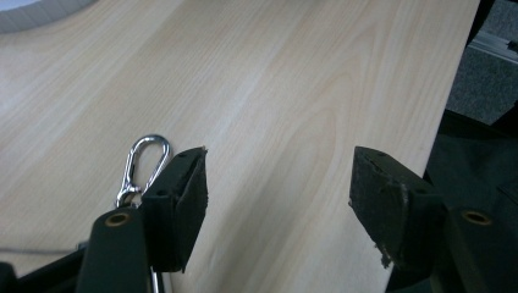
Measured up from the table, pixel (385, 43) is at 0 inches.
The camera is 6 inches above the table.
